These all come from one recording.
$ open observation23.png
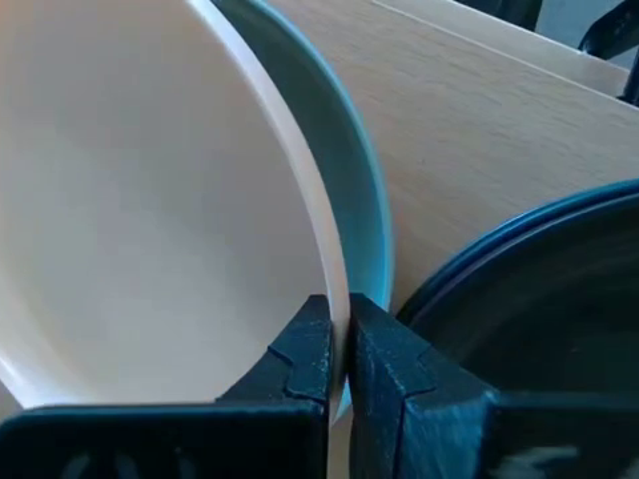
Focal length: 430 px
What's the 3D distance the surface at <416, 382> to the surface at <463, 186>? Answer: 11.0 cm
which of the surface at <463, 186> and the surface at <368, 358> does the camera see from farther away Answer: The surface at <463, 186>
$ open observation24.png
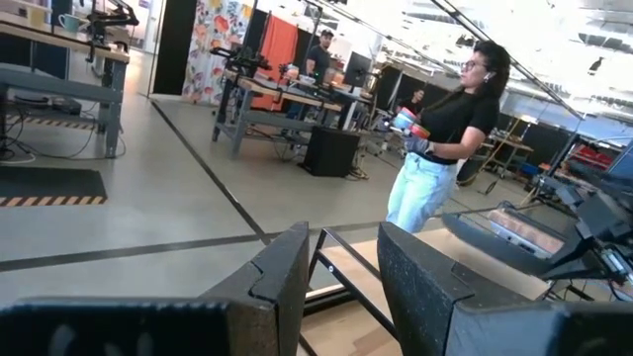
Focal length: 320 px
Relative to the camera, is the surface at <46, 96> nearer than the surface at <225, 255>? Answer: No
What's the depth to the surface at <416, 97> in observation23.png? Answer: 15.7 cm
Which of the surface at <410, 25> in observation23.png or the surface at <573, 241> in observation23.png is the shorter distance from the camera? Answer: The surface at <573, 241> in observation23.png
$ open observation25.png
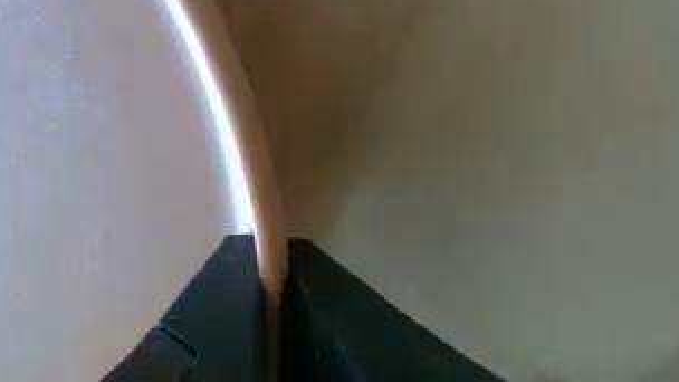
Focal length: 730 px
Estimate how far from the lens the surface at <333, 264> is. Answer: 9.6 cm
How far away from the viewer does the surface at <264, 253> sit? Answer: 9.7 cm
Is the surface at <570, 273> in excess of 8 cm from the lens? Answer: Yes
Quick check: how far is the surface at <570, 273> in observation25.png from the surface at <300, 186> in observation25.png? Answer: 4.7 cm
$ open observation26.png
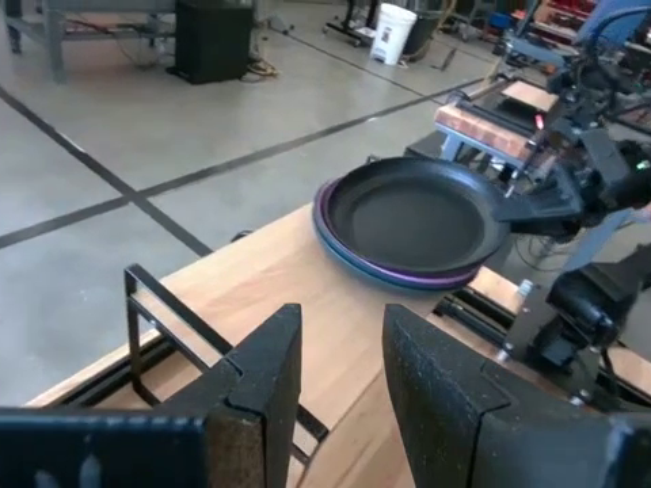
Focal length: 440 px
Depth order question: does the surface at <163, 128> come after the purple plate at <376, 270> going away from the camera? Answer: Yes
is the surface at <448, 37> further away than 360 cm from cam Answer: Yes
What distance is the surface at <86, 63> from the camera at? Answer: 338.7 cm
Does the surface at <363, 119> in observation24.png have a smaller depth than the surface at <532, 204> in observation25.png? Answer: No
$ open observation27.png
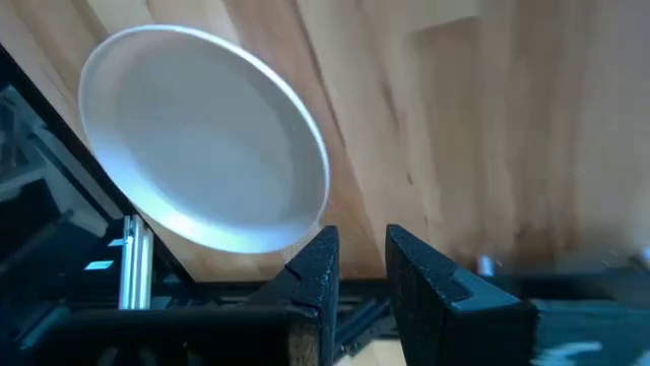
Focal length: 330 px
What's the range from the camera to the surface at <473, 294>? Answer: 6.2 cm
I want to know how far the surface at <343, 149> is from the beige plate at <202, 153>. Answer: 11.6 cm
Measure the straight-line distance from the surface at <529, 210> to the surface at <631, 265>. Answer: 8.8 cm
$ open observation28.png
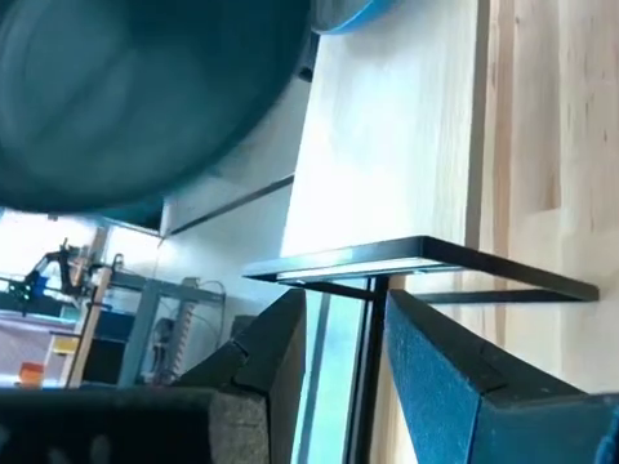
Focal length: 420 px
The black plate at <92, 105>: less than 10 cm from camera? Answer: No
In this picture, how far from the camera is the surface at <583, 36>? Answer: 35.4 cm
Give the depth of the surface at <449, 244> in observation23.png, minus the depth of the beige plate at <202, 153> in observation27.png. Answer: -10.0 cm
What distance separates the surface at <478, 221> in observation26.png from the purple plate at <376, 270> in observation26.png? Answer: 14.7 cm
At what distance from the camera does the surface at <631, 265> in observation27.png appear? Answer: 23.6 cm
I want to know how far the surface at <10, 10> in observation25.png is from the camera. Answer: 11.2 cm
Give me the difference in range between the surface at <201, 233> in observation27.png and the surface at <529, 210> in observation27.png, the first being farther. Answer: 8.2 cm
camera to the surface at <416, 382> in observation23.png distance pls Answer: 6.4 cm
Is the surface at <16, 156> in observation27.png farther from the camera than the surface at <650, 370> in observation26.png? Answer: No
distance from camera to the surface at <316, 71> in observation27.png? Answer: 20.3 cm
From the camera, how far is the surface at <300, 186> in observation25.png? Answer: 12.8 cm
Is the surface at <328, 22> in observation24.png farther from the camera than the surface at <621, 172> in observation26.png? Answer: Yes
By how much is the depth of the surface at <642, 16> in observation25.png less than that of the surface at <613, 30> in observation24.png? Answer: 423.6 cm
